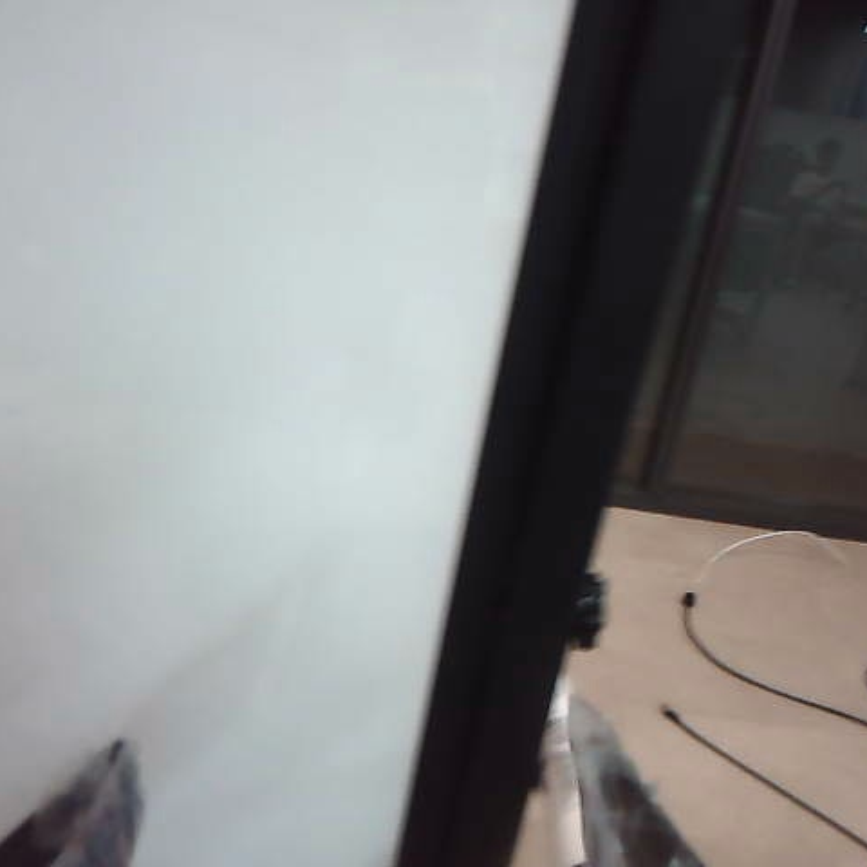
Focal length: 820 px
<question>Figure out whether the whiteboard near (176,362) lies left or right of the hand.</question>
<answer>Left</answer>
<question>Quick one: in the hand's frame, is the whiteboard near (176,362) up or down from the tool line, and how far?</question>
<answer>0.020 m down</answer>
